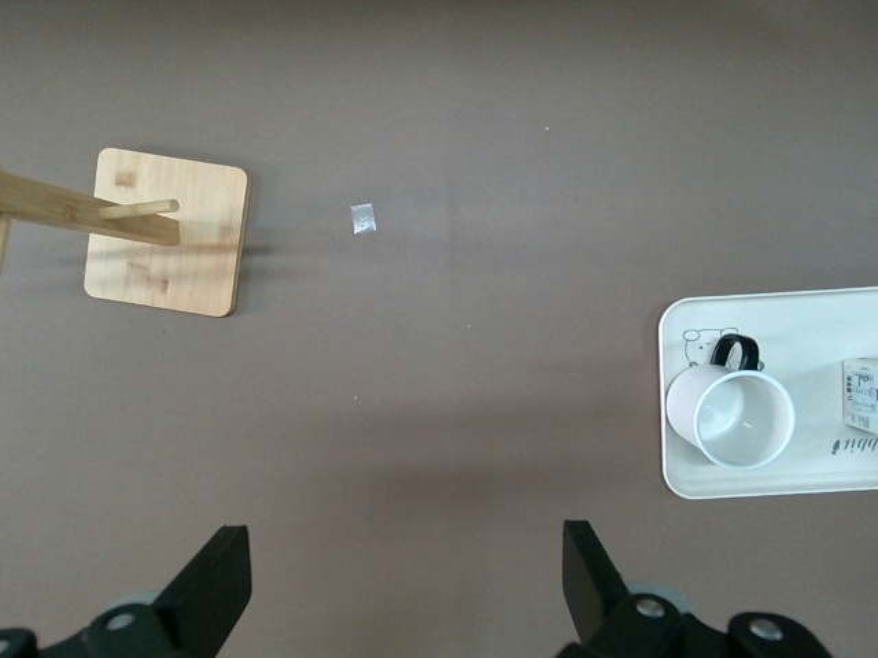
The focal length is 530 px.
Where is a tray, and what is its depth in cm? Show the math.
Position in the image: (805, 332)
Edge pixels: (765, 293), (776, 494)
Size in the image = sqrt((776 - 765)^2 + (494 - 293)^2) = 201 px
Physical size: about 22.2 cm
Distance = focal length * physical size / size in the image = 530 * 22.2 / 201 = 58.5 cm
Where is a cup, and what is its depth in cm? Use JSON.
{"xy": [736, 414], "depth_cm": 56.8}
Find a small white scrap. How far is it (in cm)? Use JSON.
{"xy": [361, 213], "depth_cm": 56.7}
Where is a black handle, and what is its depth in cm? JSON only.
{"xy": [733, 339], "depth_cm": 53.8}
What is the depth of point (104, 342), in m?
0.578
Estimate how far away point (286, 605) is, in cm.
59.5
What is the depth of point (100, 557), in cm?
59.4
